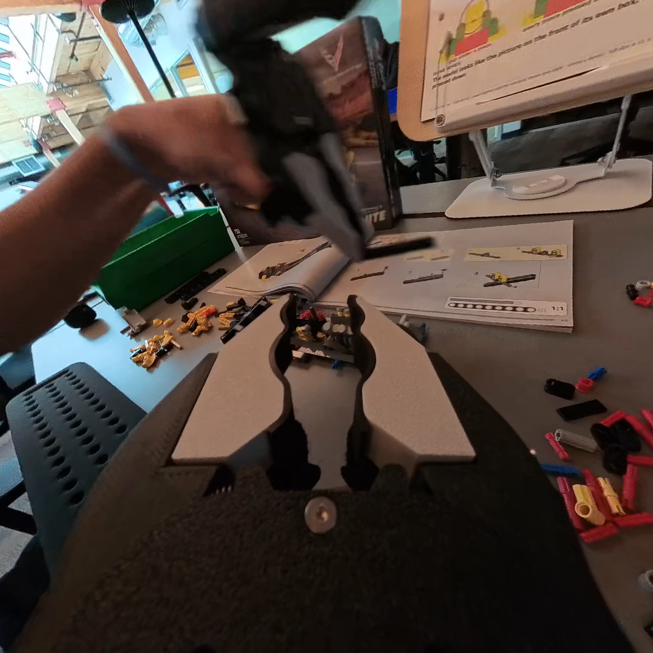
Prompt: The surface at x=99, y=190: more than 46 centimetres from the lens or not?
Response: no

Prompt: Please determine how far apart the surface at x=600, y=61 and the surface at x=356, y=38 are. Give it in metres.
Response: 0.259 metres

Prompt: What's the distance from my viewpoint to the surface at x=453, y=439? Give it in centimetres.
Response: 6.7 centimetres

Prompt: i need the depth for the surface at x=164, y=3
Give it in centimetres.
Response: 418.3 centimetres

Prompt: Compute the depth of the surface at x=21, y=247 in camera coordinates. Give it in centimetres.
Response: 22.5 centimetres

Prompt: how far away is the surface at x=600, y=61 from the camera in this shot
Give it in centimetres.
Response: 25.5 centimetres

